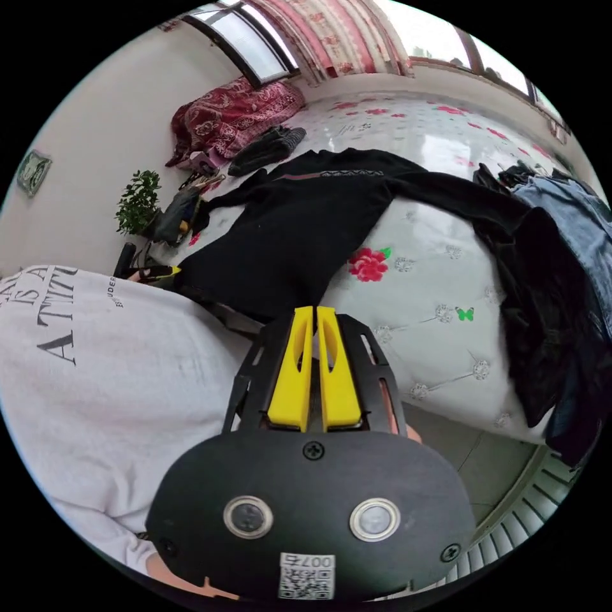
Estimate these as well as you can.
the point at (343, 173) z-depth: 21 inches
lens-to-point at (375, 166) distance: 19 inches
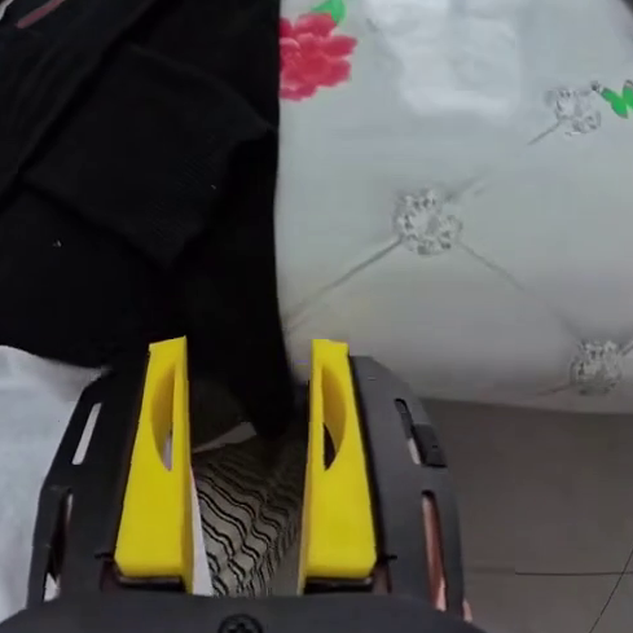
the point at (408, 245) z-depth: 9 inches
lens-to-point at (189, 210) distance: 10 inches
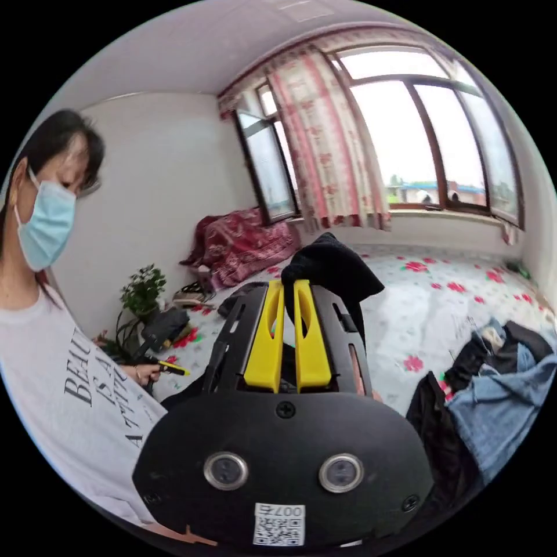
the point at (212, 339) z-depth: 40 inches
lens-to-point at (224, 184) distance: 83 inches
